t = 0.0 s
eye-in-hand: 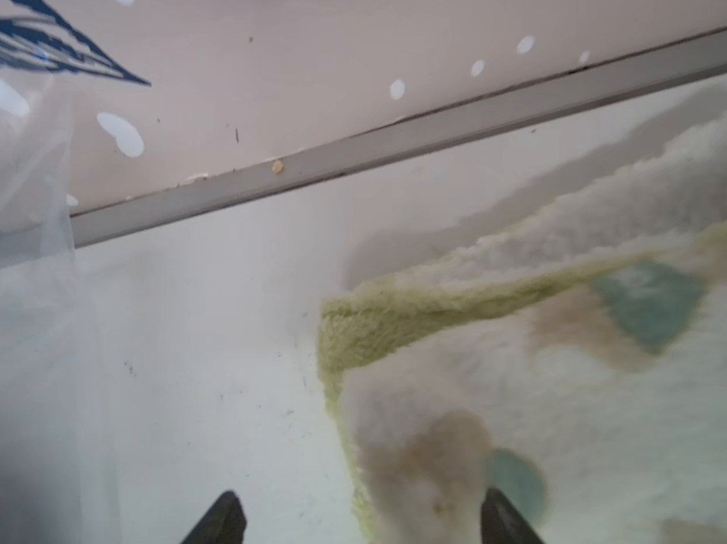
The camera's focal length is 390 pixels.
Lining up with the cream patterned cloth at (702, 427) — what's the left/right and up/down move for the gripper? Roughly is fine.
4 in to the right, then 0 in up
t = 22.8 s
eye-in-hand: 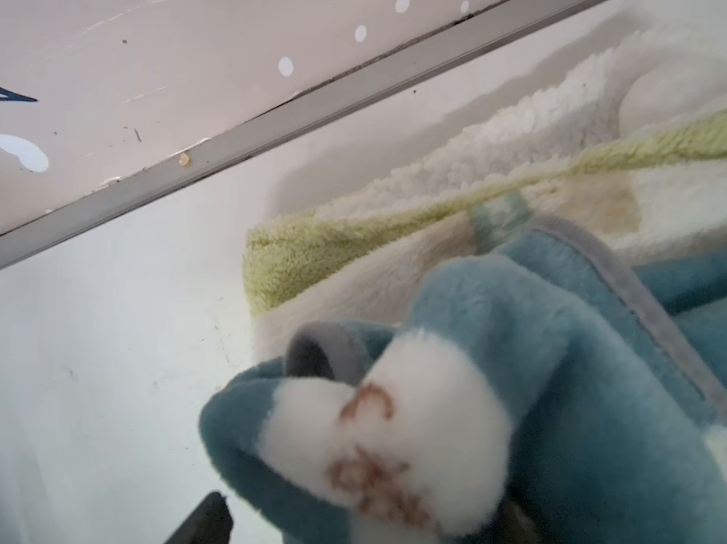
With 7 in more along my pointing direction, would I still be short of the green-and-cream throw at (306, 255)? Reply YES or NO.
NO
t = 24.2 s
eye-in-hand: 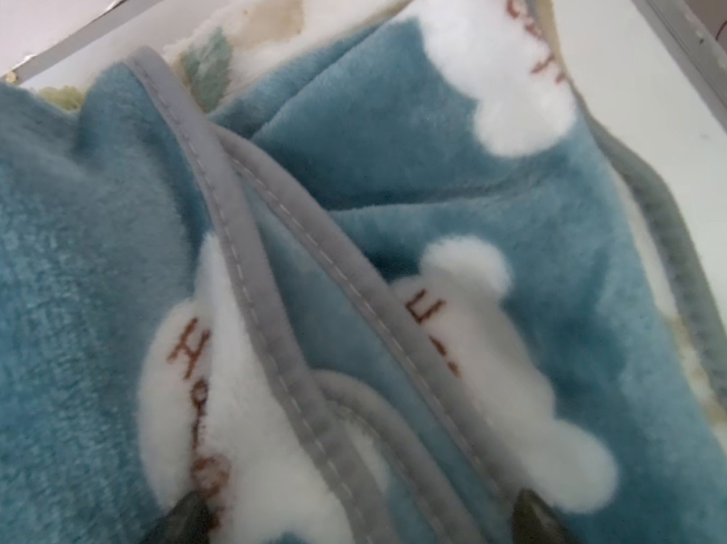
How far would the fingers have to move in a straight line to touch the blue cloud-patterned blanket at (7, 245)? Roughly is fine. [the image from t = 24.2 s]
4 in
